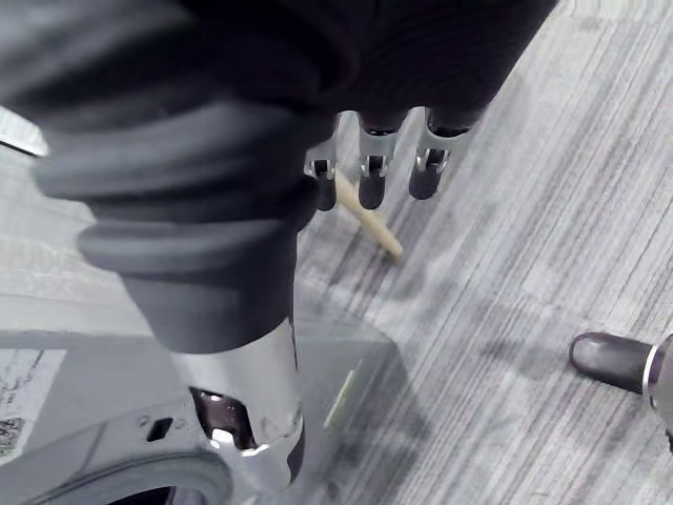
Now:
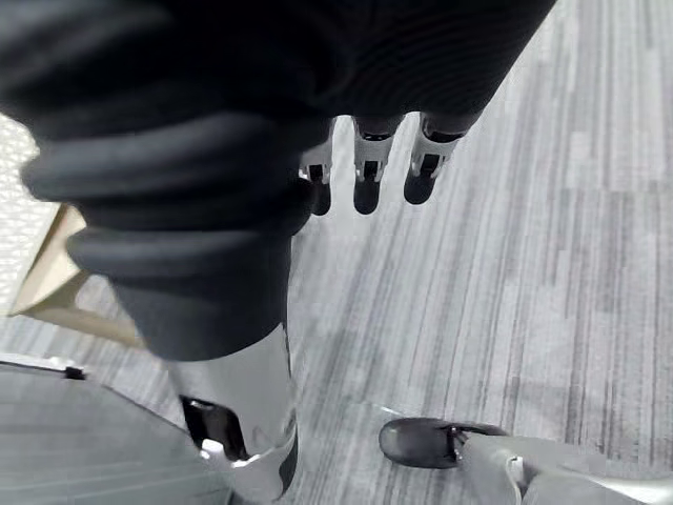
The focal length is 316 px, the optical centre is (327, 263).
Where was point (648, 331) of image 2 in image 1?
out of view
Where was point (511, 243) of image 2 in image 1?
out of view
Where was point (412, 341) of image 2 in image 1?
[637, 247]
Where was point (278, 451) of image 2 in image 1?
on the gripper
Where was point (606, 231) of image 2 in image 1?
out of view
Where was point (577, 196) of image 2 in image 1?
out of view
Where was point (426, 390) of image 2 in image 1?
[644, 305]
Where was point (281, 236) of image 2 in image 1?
on the gripper
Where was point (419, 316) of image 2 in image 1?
[653, 218]
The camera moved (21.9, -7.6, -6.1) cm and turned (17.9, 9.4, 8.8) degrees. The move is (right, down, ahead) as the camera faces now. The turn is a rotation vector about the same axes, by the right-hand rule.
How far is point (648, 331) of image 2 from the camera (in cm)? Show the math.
In image 1: out of view, so can't triangulate
Depth ≈ 46.4 cm
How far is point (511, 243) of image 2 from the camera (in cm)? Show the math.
In image 1: out of view, so can't triangulate
Depth ≈ 59.1 cm
